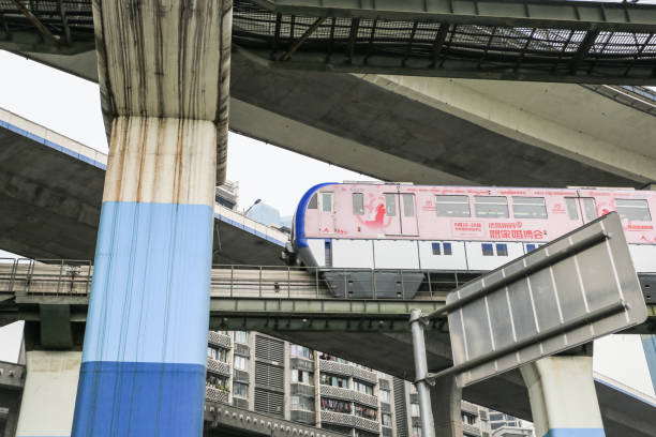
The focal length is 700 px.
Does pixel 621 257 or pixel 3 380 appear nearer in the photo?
pixel 621 257

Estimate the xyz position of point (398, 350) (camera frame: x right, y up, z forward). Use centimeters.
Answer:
(408, -769, 4041)

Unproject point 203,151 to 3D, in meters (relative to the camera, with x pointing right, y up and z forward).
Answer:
(-2.67, 1.43, 14.90)

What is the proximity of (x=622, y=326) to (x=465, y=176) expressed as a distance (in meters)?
36.0

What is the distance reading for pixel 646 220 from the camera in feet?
105

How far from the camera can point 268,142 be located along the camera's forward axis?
4288 centimetres

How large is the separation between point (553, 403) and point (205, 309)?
2011 cm

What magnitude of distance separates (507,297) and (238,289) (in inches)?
808

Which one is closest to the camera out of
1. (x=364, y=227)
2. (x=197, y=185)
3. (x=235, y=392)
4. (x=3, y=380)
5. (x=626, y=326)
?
(x=626, y=326)

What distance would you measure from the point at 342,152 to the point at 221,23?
97.9 ft

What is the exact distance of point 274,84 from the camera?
3706cm

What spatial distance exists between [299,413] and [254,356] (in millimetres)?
6811

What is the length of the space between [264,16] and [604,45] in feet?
31.7

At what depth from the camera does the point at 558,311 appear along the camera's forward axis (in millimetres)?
9398

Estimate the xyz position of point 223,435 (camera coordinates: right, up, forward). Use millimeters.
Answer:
(-6745, -14008, 44906)

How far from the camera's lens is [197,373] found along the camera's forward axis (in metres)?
13.2

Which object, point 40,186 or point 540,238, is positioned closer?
point 540,238

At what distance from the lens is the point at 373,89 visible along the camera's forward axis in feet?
119

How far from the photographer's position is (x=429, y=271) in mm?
29781

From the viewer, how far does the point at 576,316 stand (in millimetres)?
9148

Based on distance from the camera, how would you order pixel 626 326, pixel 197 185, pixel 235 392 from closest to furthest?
pixel 626 326, pixel 197 185, pixel 235 392

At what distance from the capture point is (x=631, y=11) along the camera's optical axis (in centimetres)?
1839

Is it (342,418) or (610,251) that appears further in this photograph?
(342,418)
